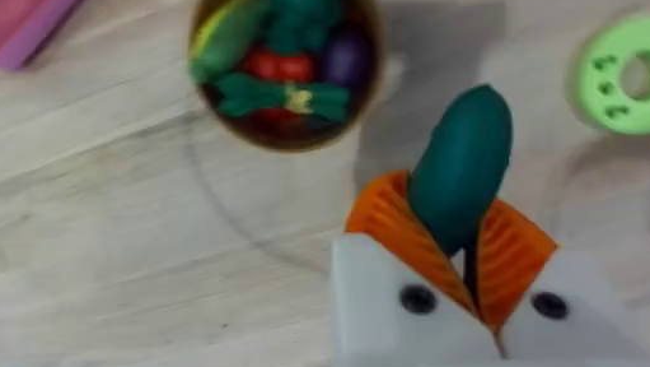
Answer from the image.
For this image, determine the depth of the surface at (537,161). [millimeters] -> 414
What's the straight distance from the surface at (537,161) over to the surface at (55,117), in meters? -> 0.469
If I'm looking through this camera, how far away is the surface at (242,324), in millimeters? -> 456
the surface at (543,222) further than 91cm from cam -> No
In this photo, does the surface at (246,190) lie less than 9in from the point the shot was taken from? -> No
